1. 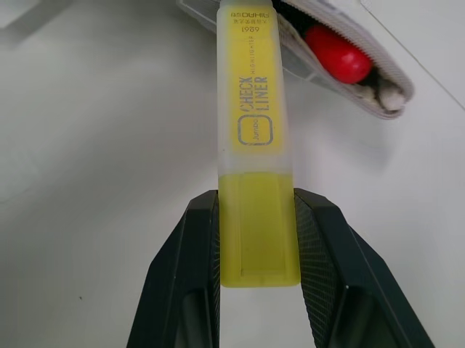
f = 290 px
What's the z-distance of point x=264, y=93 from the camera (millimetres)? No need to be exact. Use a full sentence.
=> The z-distance from the camera to point x=264, y=93 is 102 millimeters.
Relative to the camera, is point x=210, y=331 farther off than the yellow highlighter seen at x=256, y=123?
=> no
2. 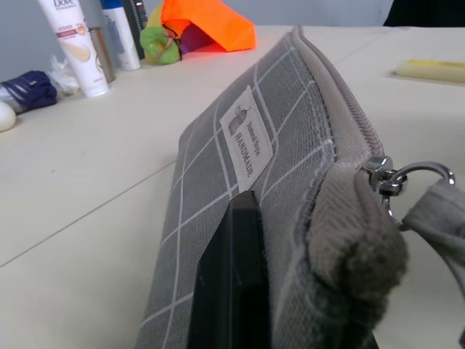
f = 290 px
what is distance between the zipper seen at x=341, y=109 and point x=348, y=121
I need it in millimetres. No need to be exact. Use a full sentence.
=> Between the zipper seen at x=341, y=109 and point x=348, y=121, the distance is 7 millimeters.
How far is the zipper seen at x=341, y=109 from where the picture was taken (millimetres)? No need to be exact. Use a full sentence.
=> From the viewpoint of this photo, the zipper seen at x=341, y=109 is 89 millimeters away.
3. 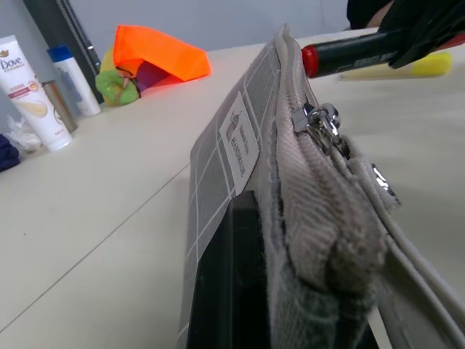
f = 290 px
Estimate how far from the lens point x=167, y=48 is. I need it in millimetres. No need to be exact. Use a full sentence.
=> Looking through the camera, point x=167, y=48 is about 591 millimeters away.
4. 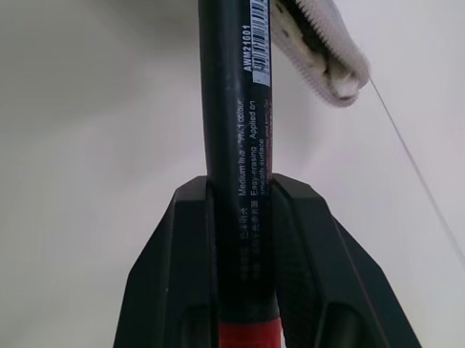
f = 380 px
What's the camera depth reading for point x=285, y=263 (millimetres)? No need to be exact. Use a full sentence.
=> The camera sees point x=285, y=263 at a depth of 76 millimeters.
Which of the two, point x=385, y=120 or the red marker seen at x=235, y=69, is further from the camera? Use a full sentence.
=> Of the pair point x=385, y=120 and the red marker seen at x=235, y=69, the one farther out is point x=385, y=120.
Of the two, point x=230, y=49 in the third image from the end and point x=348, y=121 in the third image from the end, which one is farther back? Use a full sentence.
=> Ranking point x=230, y=49 in the third image from the end and point x=348, y=121 in the third image from the end by depth, the farther comes out as point x=230, y=49 in the third image from the end.
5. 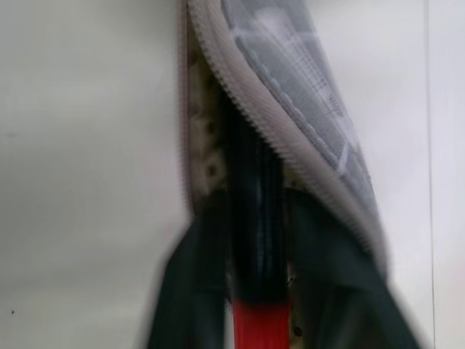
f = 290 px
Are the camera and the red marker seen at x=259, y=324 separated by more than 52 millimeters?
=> yes
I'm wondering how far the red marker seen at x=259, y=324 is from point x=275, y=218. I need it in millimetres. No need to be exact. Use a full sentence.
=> Taking depth into account, point x=275, y=218 and the red marker seen at x=259, y=324 are 35 millimeters apart.
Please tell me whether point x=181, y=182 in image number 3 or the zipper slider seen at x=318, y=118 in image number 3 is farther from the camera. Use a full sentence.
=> Comparing point x=181, y=182 in image number 3 with the zipper slider seen at x=318, y=118 in image number 3, the object at greater depth is point x=181, y=182 in image number 3.
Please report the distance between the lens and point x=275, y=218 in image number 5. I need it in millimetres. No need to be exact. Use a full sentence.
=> The camera sees point x=275, y=218 in image number 5 at a depth of 88 millimeters.
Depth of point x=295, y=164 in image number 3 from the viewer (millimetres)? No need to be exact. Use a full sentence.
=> Relative to the camera, point x=295, y=164 in image number 3 sits at a depth of 69 millimeters.
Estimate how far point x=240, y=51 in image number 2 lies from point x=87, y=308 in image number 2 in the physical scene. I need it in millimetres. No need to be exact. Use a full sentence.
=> The segment joining point x=87, y=308 in image number 2 and point x=240, y=51 in image number 2 has a length of 518 millimeters.
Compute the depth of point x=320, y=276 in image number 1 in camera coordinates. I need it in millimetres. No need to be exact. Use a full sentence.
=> The distance between the lens and point x=320, y=276 in image number 1 is 67 millimeters.
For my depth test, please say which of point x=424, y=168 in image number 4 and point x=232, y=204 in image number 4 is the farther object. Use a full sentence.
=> Between point x=424, y=168 in image number 4 and point x=232, y=204 in image number 4, the object deeper in the scene is point x=424, y=168 in image number 4.
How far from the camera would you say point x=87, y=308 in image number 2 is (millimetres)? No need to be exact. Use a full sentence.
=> The camera is separated from point x=87, y=308 in image number 2 by 144 millimeters.
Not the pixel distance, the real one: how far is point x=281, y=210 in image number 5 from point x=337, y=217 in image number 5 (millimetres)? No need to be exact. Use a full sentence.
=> A string stretched from point x=281, y=210 in image number 5 to point x=337, y=217 in image number 5 would measure 17 millimeters.
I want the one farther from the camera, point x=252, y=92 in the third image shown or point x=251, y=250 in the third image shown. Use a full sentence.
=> Of point x=252, y=92 in the third image shown and point x=251, y=250 in the third image shown, the one sitting further away is point x=252, y=92 in the third image shown.
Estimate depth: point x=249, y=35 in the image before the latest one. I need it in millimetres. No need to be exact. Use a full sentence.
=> In camera coordinates, point x=249, y=35 in the image before the latest one has a depth of 85 millimeters.
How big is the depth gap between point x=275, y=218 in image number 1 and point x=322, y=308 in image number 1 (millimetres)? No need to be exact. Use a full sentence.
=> The extra depth of point x=275, y=218 in image number 1 over point x=322, y=308 in image number 1 is 21 millimeters.
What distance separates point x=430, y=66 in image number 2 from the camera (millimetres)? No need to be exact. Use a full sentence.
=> The distance from the camera to point x=430, y=66 in image number 2 is 325 millimeters.
